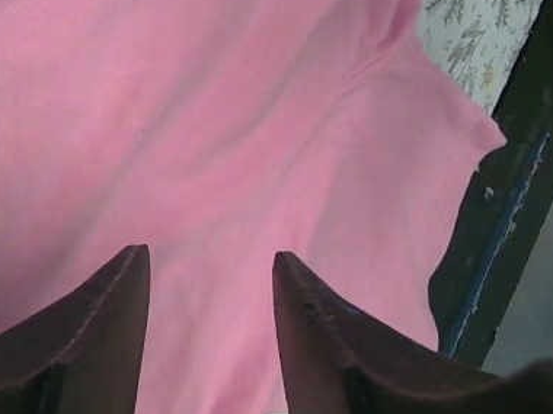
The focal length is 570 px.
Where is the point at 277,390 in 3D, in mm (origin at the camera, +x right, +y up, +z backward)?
(0, -82, -258)

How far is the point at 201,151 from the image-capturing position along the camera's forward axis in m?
0.204

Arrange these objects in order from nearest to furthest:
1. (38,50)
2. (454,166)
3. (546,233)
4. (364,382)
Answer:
(364,382) → (38,50) → (454,166) → (546,233)

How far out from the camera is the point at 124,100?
17.7 centimetres

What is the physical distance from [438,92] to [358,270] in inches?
3.97

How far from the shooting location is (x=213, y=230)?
0.215 metres

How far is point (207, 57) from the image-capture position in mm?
196

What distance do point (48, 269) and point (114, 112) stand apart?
0.053 m

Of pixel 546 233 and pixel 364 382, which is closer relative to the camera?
pixel 364 382

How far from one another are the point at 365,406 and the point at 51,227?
133 mm

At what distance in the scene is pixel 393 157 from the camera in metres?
0.286

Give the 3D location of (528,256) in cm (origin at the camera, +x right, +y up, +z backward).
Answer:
(18.5, -3.6, -44.2)

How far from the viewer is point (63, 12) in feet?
0.514

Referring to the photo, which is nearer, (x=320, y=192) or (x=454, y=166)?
(x=320, y=192)

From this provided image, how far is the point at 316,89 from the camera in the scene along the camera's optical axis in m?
0.238

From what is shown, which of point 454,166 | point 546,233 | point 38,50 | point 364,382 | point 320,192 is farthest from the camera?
point 546,233

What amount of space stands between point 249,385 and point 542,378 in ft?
0.710

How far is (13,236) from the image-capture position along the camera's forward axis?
0.529 feet

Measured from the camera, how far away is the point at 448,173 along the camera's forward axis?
32.4 cm

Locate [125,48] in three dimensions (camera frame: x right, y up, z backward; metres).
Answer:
(-0.047, 0.050, -0.173)

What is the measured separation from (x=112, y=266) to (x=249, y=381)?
0.439 feet

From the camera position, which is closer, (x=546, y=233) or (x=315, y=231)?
(x=315, y=231)

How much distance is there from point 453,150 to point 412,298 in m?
0.085
